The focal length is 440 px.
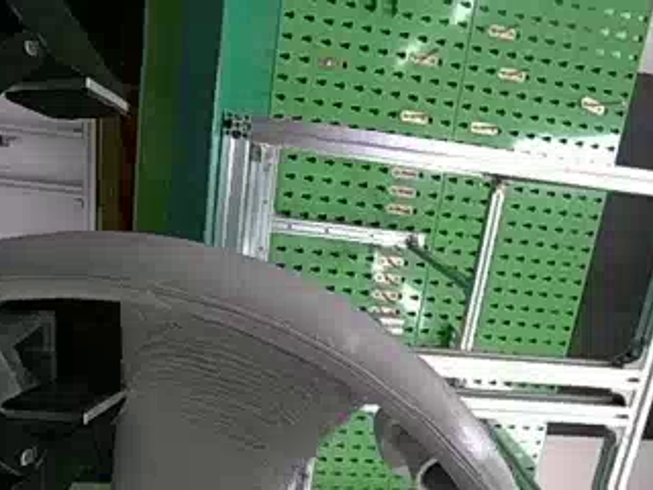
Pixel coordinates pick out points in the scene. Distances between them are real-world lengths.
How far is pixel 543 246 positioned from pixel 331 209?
641 millimetres

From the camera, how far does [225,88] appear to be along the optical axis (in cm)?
34.8

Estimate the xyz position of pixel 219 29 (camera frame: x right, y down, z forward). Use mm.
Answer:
(-73, -147, 299)

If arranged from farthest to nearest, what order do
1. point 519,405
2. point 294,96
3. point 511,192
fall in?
point 511,192 > point 294,96 > point 519,405

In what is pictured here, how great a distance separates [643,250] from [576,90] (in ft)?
1.847

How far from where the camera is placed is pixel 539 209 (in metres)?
1.275

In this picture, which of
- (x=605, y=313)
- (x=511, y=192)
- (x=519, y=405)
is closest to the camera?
(x=519, y=405)

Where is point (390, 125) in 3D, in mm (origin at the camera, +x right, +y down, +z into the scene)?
(173, -321, 1188)

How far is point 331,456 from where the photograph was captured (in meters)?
1.368

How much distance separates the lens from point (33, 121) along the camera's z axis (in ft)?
2.511

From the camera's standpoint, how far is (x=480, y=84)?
119.1 centimetres

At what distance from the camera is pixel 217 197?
34.6 centimetres

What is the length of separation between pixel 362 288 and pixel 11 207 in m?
0.851

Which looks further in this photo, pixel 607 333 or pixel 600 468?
pixel 607 333

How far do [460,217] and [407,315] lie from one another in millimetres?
323

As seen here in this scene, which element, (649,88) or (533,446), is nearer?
(649,88)

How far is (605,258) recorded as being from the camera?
53.80 inches

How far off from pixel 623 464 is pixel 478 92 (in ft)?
3.234

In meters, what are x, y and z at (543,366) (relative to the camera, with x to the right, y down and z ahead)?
(0.209, 0.117, 0.422)

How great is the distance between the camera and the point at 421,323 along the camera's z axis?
130.9 cm

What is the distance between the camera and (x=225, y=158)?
1.150ft

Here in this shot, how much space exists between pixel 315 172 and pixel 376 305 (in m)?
0.421

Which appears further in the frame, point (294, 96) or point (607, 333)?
point (607, 333)
